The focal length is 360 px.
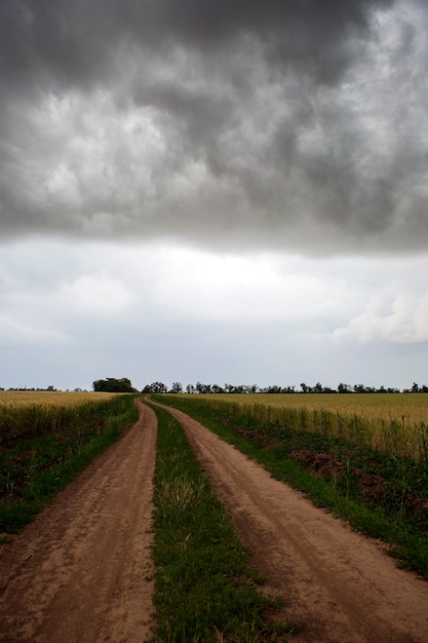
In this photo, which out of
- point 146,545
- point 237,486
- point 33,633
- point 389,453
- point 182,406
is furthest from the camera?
point 182,406

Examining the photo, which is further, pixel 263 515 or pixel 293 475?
pixel 293 475

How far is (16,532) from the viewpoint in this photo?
25.2 feet

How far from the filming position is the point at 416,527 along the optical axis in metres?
7.97

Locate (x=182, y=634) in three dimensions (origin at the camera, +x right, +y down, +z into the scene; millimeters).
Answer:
(-394, 3874, 4402)

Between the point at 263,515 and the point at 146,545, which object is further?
the point at 263,515

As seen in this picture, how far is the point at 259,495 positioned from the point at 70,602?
6.17 meters

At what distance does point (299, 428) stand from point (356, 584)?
15.5 m

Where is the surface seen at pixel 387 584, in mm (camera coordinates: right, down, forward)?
(2751, 4176, 5633)

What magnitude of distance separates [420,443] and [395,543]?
6.27 m

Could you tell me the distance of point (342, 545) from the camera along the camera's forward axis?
23.2ft

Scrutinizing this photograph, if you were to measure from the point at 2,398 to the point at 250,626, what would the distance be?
29547mm

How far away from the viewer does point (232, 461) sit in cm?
1457

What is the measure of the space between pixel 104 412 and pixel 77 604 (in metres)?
32.1

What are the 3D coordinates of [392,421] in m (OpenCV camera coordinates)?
(7.14, 4.00, 14.20)

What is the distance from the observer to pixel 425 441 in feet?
39.2

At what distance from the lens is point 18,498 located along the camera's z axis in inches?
396

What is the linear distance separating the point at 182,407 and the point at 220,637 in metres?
43.0

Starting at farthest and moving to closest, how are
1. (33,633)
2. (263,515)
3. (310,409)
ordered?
(310,409) → (263,515) → (33,633)

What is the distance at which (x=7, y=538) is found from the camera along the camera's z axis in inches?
286

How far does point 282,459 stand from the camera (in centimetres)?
1480

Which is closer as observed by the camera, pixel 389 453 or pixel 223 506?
pixel 223 506

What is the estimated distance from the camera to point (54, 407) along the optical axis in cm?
2347
